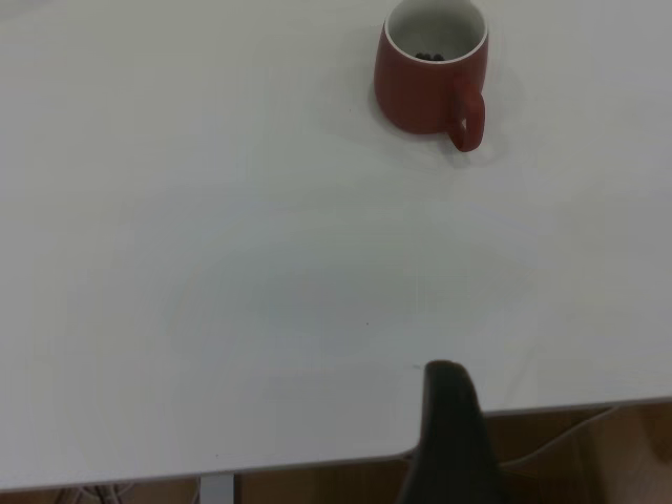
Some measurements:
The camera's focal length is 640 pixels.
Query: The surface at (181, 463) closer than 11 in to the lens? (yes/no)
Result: No.
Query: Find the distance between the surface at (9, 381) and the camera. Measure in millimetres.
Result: 488 mm.
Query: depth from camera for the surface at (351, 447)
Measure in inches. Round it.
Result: 18 in.
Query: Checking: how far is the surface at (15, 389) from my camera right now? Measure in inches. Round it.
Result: 19 in.
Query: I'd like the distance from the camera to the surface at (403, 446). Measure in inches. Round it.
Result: 4 in.
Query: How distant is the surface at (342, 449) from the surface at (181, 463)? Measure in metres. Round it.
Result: 0.12 m.
